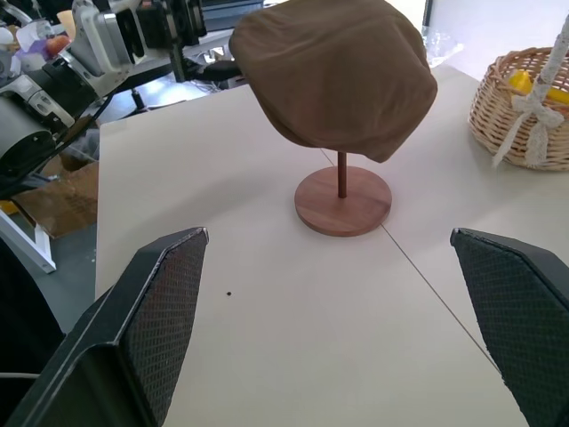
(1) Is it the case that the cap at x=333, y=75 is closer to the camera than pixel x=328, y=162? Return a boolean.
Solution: True
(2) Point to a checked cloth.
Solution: No checked cloth visible
